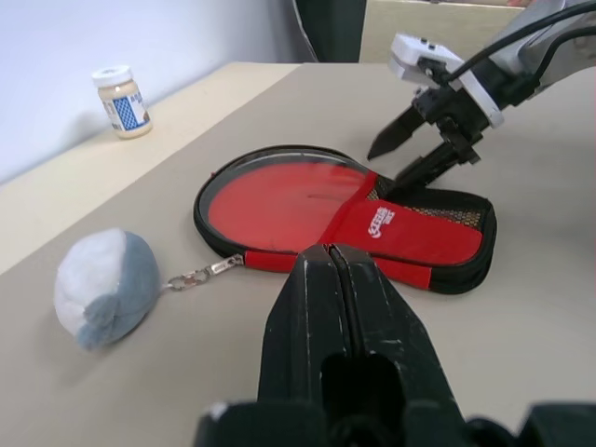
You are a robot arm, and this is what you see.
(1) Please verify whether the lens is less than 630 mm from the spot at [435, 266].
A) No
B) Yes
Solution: B
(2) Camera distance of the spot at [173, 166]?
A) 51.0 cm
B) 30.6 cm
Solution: A
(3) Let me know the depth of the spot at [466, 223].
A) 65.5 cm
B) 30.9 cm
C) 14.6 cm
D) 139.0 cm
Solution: B
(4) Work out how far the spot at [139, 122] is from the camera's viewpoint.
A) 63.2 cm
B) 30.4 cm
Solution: A
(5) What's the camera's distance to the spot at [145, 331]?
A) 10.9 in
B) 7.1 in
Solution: A
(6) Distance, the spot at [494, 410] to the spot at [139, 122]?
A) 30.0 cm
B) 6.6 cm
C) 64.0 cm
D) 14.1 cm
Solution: C
